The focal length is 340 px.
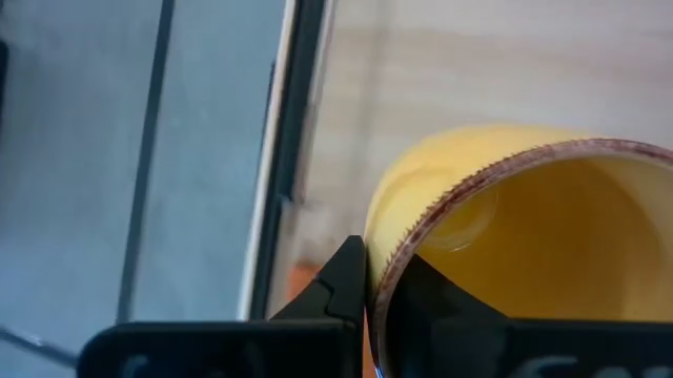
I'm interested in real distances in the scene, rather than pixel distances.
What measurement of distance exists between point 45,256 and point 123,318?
611 millimetres

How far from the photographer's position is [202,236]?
56.15 inches

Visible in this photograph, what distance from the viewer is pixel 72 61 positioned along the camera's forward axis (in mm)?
1762

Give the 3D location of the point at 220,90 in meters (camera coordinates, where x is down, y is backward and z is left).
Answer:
(-0.437, -1.461, 0.513)

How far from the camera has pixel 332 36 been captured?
28.8cm

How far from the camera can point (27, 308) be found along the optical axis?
1.749 meters

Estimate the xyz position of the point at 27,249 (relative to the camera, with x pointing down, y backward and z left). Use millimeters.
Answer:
(301, -1771, 1638)

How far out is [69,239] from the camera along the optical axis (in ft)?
5.536

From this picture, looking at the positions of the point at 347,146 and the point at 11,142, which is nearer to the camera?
the point at 347,146

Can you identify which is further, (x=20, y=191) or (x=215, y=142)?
(x=20, y=191)

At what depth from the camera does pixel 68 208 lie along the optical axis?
1.700m

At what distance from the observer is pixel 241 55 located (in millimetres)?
1442

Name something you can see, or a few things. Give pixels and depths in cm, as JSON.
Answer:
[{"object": "cup", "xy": [568, 242], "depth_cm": 12.3}]

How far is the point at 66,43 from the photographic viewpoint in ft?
5.843

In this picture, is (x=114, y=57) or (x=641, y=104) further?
(x=114, y=57)

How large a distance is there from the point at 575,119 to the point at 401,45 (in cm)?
13.8

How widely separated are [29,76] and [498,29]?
246.9cm

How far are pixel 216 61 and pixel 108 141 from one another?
0.691m
